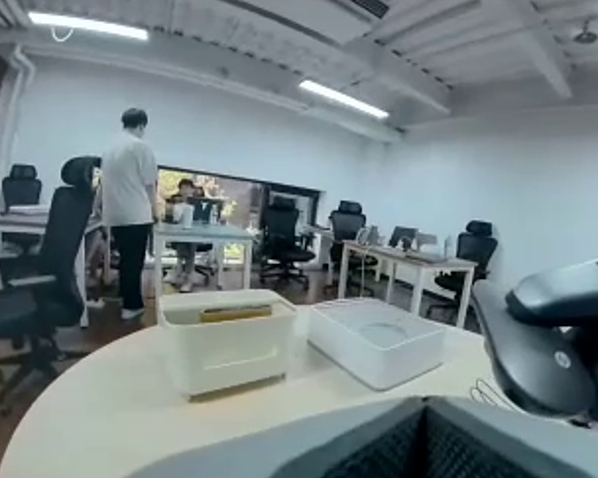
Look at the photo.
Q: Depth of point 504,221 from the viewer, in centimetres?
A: 280.4 centimetres.
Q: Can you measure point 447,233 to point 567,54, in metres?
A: 2.564 metres.
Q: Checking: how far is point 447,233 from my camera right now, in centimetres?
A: 358.1 centimetres.
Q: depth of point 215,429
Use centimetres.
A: 38.3 centimetres.
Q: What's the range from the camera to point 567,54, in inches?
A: 70.0 inches.
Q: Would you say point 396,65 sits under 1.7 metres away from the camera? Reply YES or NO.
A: NO.
